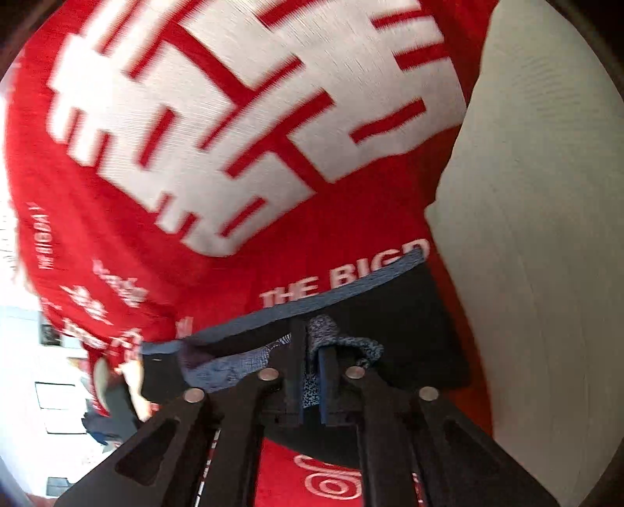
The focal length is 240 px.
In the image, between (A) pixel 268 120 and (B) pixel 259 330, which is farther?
(B) pixel 259 330

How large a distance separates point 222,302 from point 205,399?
37.2 centimetres

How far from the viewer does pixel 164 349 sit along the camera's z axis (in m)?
0.50

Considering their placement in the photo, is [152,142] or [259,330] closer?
[152,142]

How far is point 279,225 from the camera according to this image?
0.28m

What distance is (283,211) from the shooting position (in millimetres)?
262

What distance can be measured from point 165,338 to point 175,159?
567 millimetres

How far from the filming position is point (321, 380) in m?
0.08

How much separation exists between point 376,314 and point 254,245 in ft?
0.59

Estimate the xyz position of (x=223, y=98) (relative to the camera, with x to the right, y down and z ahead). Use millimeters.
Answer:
(-67, -130, 148)

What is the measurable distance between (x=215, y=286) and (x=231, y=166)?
0.26 meters

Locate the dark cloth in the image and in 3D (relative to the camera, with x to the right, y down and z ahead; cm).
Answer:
[410, 319], at (9.6, 5.3, 20.9)

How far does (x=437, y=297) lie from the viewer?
0.662 ft

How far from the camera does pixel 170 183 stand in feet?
0.69

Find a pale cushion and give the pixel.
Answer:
(538, 233)

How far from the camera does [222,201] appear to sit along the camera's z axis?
0.24 m

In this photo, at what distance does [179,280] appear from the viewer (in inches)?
14.67

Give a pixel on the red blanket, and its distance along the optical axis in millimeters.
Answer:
[116,254], 295 millimeters

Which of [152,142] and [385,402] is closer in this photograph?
[385,402]

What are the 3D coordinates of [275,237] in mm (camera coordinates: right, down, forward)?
(-42, -32, 305)
